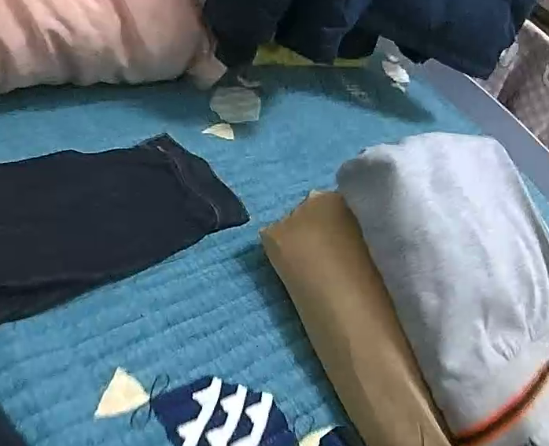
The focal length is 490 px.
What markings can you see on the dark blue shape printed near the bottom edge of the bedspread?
It has white zigzag markings across it.
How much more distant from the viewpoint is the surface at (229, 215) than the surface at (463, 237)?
Something like 0.105 metres.
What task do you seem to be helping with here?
It looks like clothes are being folded and stacked on a bed.
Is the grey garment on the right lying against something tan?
Yes, it is.
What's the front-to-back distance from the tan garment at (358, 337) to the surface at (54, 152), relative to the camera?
Around 0.069 metres deeper.
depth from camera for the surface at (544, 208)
About 0.823 metres from the camera.
